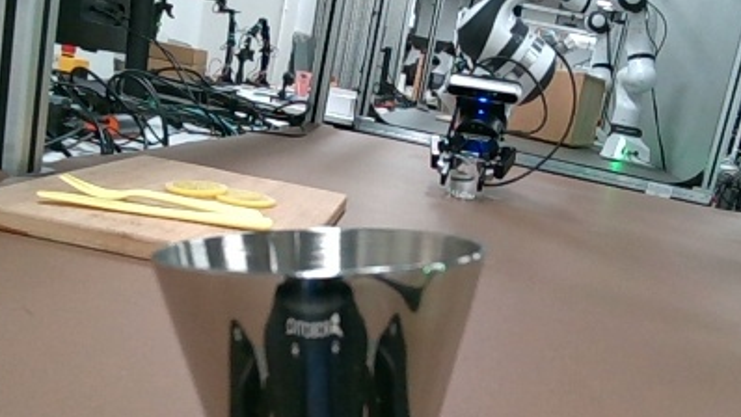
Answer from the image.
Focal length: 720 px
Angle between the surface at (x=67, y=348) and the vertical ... 90 degrees
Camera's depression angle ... 11 degrees
